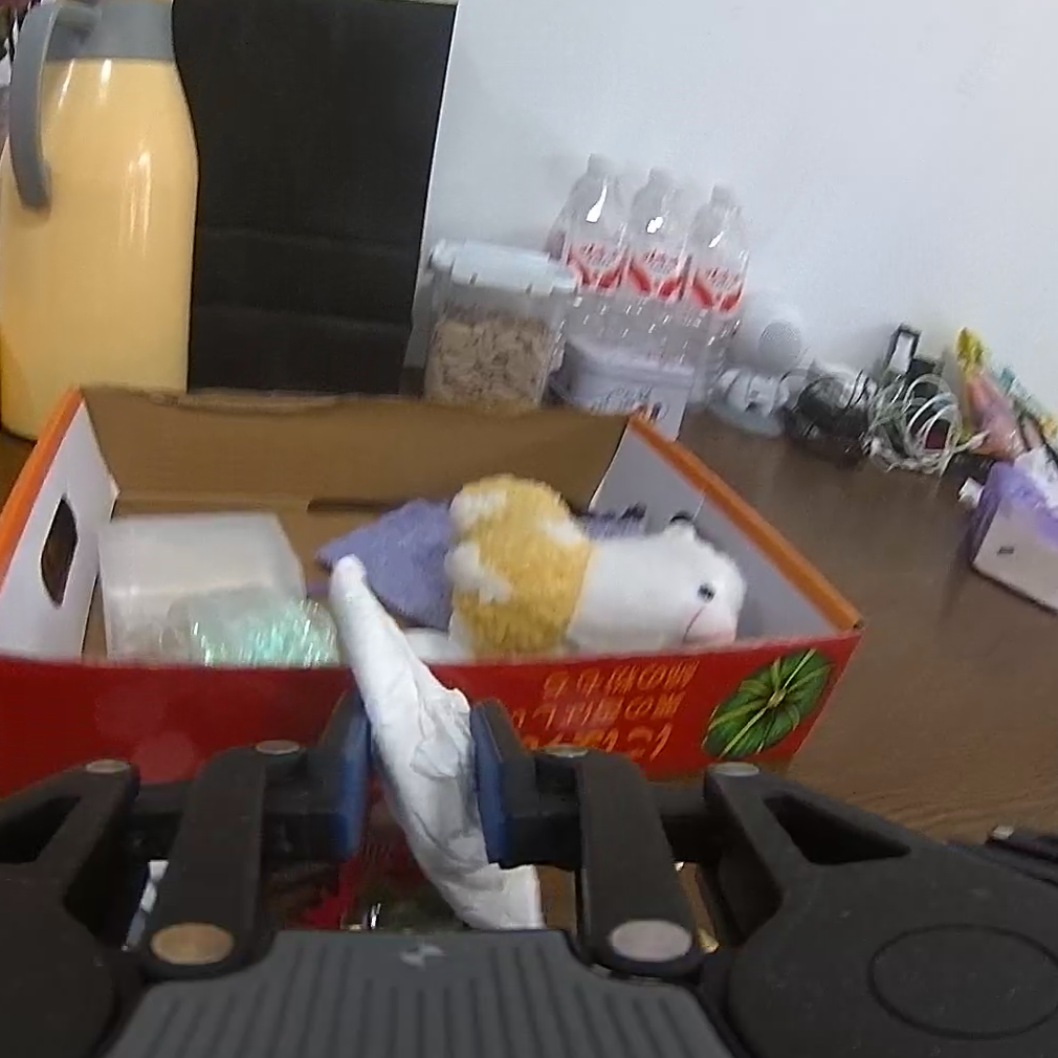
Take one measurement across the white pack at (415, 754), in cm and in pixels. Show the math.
Real span ~ 1.7 cm
Edge pixels: (383, 767), (471, 733)
Span in the image = sqrt((471 - 383)**2 + (767 - 733)**2) = 94 px
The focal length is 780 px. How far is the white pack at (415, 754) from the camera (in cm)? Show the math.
Depth = focal length * real span / span in the image = 780 * 1.7 / 94 = 14.1 cm
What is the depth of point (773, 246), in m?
0.712
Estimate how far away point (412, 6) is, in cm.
48.5
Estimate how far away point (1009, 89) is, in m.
0.622
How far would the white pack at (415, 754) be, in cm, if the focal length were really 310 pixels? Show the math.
Depth = focal length * real span / span in the image = 310 * 1.7 / 94 = 5.6 cm
